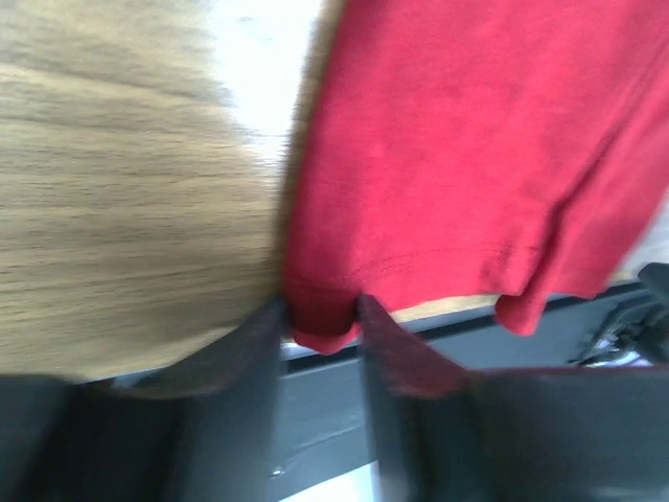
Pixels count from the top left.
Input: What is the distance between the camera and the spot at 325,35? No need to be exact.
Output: About 10 cm.
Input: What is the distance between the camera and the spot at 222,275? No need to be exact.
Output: About 13 cm.
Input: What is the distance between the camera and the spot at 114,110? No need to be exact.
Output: About 9 cm.
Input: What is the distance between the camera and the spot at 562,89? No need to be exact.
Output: About 14 cm.
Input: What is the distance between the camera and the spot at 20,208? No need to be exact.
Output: About 9 cm.
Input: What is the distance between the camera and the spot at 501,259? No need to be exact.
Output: About 19 cm.
